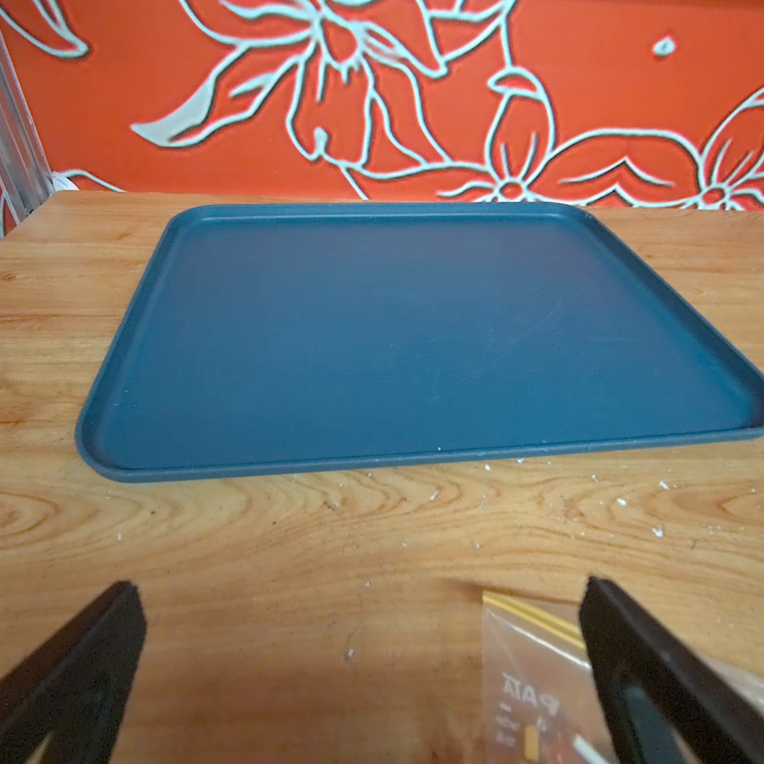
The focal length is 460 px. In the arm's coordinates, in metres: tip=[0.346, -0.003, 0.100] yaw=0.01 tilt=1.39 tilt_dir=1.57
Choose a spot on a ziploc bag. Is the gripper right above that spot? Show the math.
Ziploc bag: at (546, 725)
Going straight down, the gripper lands at: (351, 738)
Gap right in the image ≈ 0.066 m
Gap up in the image ≈ 0.003 m
Image right, in the arm's axes = (cos(yaw), sin(yaw)) = (cos(0.01), sin(0.01)) = (1.000, 0.010)
Image up, in the arm's axes = (-sin(yaw), cos(yaw)) = (-0.010, 1.000)
Move = gap right × image right + gap up × image up = 0.066 × (1.000, 0.010) + 0.003 × (-0.010, 1.000) = (0.066, 0.004) m
New position = tip + move = (0.346, -0.003) + (0.066, 0.004) = (0.412, 0.001) m
Distance to move = √(0.066² + 0.004²) = 0.066 m
Lined up (within 0.02 m)? 0.066 ≥ 0.02, so no
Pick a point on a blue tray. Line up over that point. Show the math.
Blue tray: at (357, 334)
Going straight down, the gripper lands at: (351, 738)
Gap right in the image ≈ 0.003 m
Gap up in the image ≈ 0.200 m
Image right, in the arm's axes = (cos(yaw), sin(yaw)) = (cos(0.01), sin(0.01)) = (1.000, 0.010)
Image up, in the arm's axes = (-sin(yaw), cos(yaw)) = (-0.010, 1.000)
Move = gap right × image right + gap up × image up = 0.003 × (1.000, 0.010) + 0.200 × (-0.010, 1.000) = (0.001, 0.200) m
New position = tip + move = (0.346, -0.003) + (0.001, 0.200) = (0.347, 0.197) m
Distance to move = √(0.001² + 0.200²) = 0.200 m
Already lined up (within 0.02 m)? 0.200 ≥ 0.02, so no
